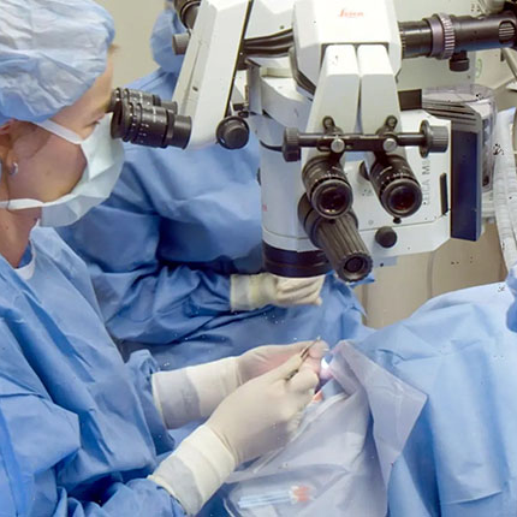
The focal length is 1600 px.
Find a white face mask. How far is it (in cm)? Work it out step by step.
Location: (89, 180)
Opposite edges: (39, 223), (113, 140)
Size in the image = √((113 − 39)² + (223 − 140)²) = 111 px
Physical size ≈ 16.3 cm
Distance = focal length × physical size / size in the image = 1600 × 16.3 / 111 = 235.0 cm
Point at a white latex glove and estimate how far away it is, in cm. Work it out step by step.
Location: (219, 380)
Opposite edges: (155, 404), (324, 342)
Size in the image = √((324 − 155)² + (404 − 342)²) = 180 px
Physical size ≈ 29.2 cm
Distance = focal length × physical size / size in the image = 1600 × 29.2 / 180 = 259.6 cm
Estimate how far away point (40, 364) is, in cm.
226.4
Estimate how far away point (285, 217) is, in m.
2.161
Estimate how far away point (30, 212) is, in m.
2.333
